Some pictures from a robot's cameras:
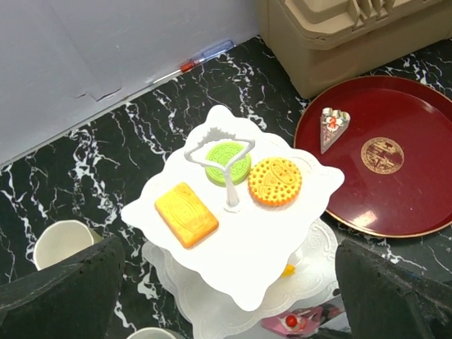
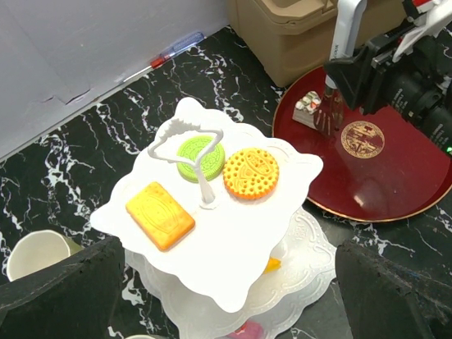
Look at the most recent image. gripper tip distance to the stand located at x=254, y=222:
5.6in
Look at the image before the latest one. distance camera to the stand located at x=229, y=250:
11.9in
